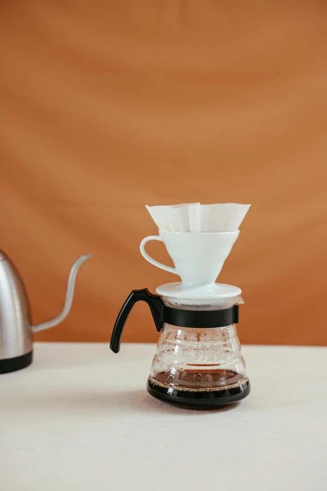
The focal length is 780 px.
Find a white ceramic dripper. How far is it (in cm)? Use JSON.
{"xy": [193, 255], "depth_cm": 91.6}
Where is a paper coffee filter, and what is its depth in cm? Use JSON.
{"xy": [199, 217], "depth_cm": 91.6}
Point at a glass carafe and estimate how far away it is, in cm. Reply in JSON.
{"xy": [193, 350], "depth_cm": 93.1}
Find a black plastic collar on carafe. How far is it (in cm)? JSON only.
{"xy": [171, 315], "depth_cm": 93.4}
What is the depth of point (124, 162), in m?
1.215
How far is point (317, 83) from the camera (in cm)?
119.5
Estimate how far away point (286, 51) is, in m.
1.191
